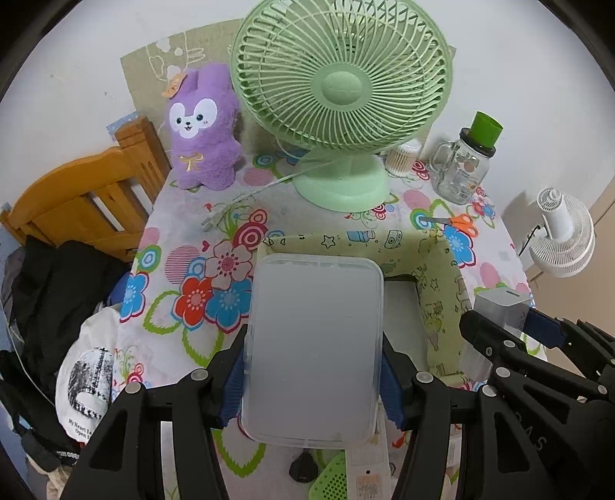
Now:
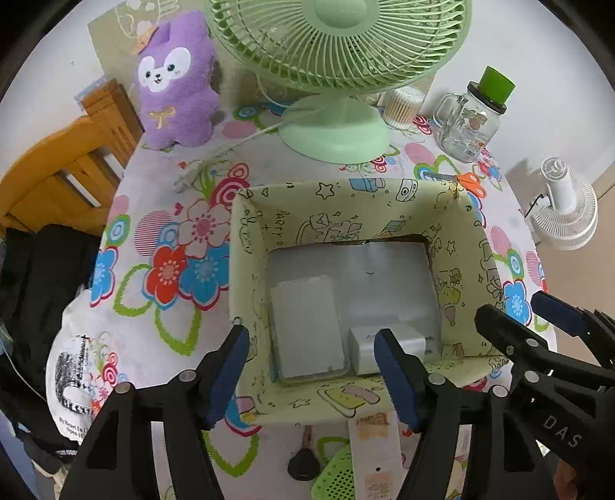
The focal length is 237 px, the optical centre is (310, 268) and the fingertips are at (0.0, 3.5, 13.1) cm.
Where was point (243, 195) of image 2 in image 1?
[265, 243]
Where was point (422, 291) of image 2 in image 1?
[411, 322]
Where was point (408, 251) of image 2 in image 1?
[401, 289]
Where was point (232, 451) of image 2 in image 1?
[241, 452]
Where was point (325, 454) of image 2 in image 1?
[323, 459]
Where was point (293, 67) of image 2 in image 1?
[305, 134]
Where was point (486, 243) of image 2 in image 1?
[461, 278]
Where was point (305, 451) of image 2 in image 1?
[305, 455]
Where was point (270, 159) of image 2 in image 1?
[285, 207]
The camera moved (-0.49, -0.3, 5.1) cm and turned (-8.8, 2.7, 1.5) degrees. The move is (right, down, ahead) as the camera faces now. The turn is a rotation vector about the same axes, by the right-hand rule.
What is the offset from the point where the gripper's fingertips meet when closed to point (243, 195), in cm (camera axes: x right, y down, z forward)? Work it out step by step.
Match in image 1: (265, 243)
Lens distortion: too large to triangulate
Depth by eye ≈ 15.5 cm
Right of the camera ≈ -4.7 cm
Down from the camera ≈ -5.1 cm
From the fingertips = (right, down, depth) - fingertips = (-4.7, -5.1, 15.5) - (0.0, 3.5, 13.1) = (-4.7, -8.6, 2.4) cm
Would closing now pinch that exact spot? no
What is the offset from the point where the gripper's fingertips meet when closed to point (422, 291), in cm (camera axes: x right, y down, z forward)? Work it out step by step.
Match in image 1: (411, 322)
Lens distortion: small
Without the rotation = (411, 322) rotated by (8.8, -2.7, -1.5) degrees = (397, 282)
Shift in x = 397 - 422 = -25 px
Pixels from centre = 397 - 310 = 87 px
Depth = (focal length * move right - pixels from centre * move ahead) / shift = (237 * (-0.49) - 87 * 5.1) / (-25) = (-116.13 - 443.7) / (-25) = -559.83 / (-25) = 22.4 cm
Right of the camera ≈ 11.6 cm
Down from the camera ≈ 2.4 cm
From the fingertips = (right, down, depth) - fingertips = (11.6, 2.4, 22.4) - (0.0, 3.5, 13.1) = (11.6, -1.1, 9.3) cm
Would closing now pinch that exact spot? no
